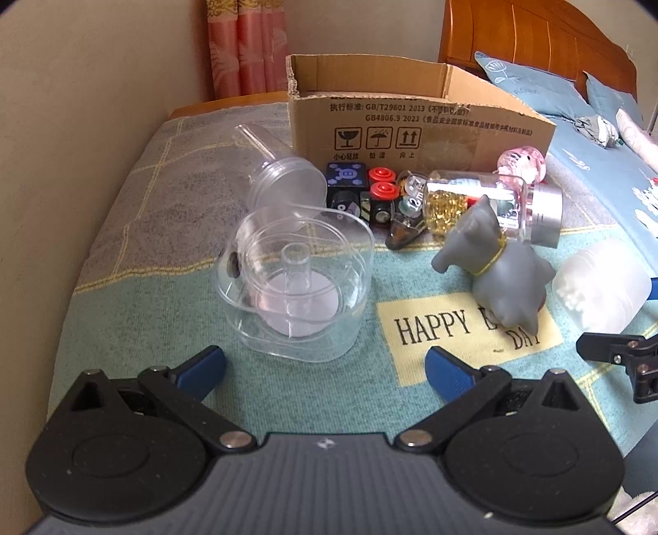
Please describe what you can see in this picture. A black gripper faces a bed where a clear plastic container, a grey animal figurine, jars and other small items sit in front of an open cardboard box.
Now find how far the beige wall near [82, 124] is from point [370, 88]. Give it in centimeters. about 35.7 cm
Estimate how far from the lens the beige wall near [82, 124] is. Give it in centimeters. about 17.6 cm
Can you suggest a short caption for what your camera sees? Small items and a box on a bed
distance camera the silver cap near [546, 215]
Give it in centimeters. about 13.3 cm
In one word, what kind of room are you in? Bedroom
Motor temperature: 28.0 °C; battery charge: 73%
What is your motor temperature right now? My motor temperature is 28.0 °C.
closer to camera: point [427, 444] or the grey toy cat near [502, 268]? point [427, 444]
